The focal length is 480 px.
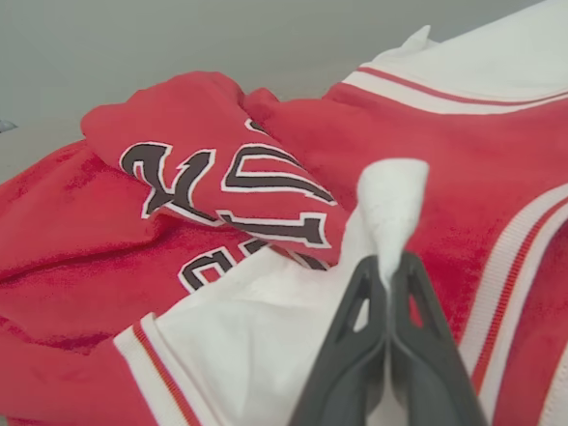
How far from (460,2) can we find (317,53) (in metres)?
0.196

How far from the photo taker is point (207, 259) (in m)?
0.217

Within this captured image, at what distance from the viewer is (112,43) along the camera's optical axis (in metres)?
0.738

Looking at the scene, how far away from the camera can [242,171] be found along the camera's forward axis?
207 mm

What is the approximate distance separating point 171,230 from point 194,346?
0.081m

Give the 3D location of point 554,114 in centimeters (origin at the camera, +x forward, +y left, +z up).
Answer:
(17.7, -11.0, 4.0)

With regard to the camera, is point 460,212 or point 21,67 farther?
point 21,67

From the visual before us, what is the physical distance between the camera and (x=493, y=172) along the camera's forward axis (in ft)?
0.550

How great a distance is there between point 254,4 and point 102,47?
0.276 meters

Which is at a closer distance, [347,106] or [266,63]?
[347,106]

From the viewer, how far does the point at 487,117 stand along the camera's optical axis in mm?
193

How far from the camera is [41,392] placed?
0.674 feet

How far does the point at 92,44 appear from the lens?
753 mm

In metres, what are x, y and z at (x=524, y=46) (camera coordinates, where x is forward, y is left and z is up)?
(0.215, -0.118, 0.083)

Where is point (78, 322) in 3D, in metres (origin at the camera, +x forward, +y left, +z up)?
(0.226, 0.086, -0.046)

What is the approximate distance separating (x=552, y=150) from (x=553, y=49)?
0.078m

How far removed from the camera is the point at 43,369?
0.214 m

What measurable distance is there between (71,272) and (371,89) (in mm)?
171

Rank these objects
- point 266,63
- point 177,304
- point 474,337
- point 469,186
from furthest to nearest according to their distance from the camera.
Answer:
point 266,63 > point 177,304 > point 469,186 > point 474,337

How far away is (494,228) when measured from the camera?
147 mm

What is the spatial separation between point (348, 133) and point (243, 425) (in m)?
0.132

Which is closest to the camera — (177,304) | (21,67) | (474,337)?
(474,337)

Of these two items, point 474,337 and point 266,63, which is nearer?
point 474,337
